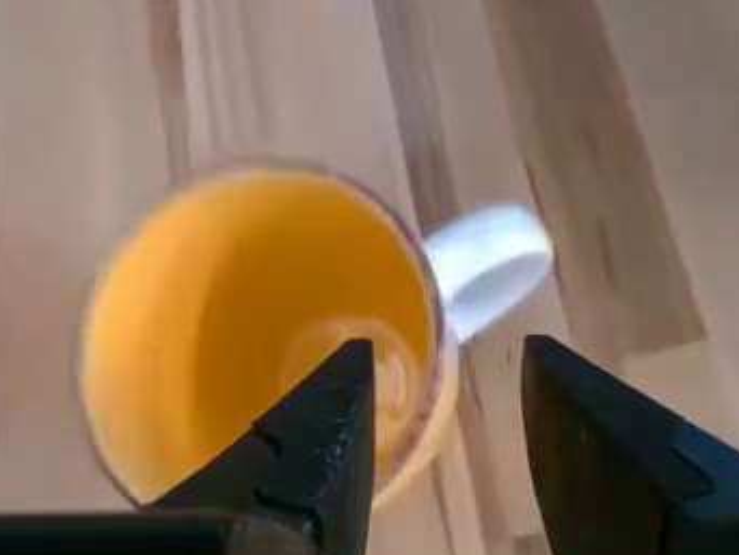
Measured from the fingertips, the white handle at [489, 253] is 6.8 cm away.
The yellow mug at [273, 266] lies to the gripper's left.
